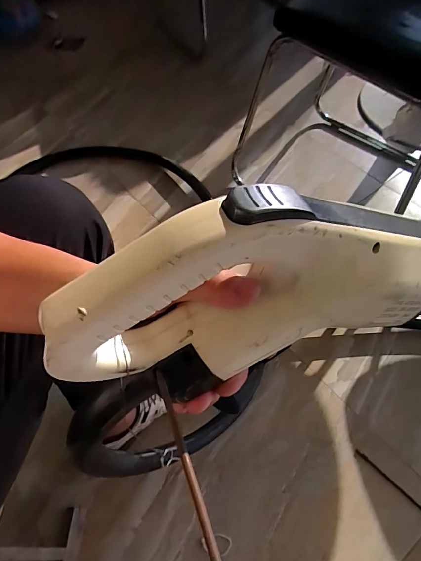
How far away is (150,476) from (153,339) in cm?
57.7

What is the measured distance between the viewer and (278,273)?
7.85 inches

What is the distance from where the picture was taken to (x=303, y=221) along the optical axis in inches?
6.59

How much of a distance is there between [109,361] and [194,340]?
1.91 inches

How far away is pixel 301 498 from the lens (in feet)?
2.088

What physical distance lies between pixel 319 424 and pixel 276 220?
2.208ft

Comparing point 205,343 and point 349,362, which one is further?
point 349,362

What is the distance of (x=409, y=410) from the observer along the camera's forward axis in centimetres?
73.4

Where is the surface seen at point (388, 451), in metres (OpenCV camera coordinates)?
(0.356, 0.344, 0.685)

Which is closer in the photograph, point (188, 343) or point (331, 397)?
point (188, 343)

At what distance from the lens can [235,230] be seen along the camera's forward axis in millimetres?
156

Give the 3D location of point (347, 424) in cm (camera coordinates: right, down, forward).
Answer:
(28.5, 30.1, 71.7)

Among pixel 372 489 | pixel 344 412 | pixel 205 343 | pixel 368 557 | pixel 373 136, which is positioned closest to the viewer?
pixel 205 343

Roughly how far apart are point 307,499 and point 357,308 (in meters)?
0.587

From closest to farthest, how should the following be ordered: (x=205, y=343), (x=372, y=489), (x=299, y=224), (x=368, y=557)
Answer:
(x=299, y=224), (x=205, y=343), (x=368, y=557), (x=372, y=489)

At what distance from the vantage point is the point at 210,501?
63.8cm

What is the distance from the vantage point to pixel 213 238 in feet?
0.505

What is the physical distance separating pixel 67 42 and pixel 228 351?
210.4cm

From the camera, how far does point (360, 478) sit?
2.163ft

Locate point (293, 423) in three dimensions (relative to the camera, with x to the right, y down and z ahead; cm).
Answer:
(17.3, 29.9, 72.1)

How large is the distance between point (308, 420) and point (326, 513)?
169mm

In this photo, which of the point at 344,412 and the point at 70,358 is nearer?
the point at 70,358

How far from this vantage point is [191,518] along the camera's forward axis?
617 mm
